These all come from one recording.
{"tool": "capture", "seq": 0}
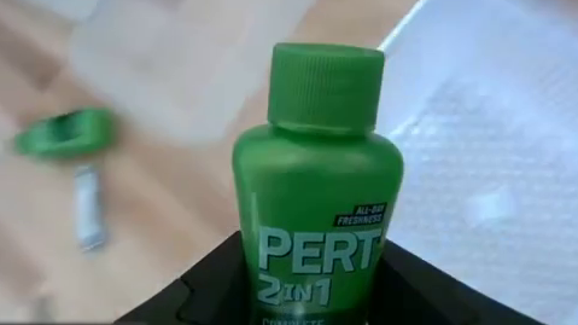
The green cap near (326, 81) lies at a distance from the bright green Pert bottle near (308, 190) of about 21 millimeters.
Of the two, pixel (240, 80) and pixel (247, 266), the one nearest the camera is pixel (247, 266).
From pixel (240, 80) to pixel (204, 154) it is 67 millimeters.
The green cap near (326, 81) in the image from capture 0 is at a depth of 75 millimeters.
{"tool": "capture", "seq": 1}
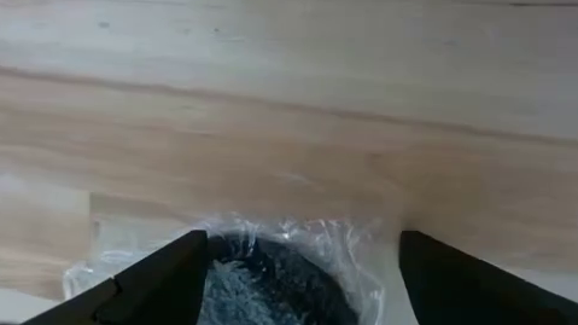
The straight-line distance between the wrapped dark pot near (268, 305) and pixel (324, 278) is 18 millimeters.
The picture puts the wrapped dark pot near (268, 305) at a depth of 110 millimeters.
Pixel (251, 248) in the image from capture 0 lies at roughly 82 millimeters from the camera.
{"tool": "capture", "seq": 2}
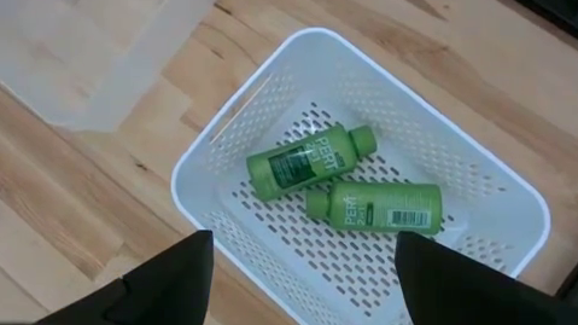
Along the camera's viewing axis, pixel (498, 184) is 243 millimeters out.
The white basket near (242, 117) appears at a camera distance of 272 millimeters.
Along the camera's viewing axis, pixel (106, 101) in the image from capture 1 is 106 millimeters out.
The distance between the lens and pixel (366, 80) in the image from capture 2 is 261 millimeters.
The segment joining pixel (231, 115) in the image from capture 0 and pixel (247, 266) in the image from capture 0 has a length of 242 millimeters.
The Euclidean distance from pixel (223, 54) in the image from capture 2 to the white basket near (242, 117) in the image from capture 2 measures 99 millimeters.
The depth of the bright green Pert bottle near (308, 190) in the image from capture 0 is 74 millimeters.
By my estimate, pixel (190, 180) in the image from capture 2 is 265 millimeters from the camera.
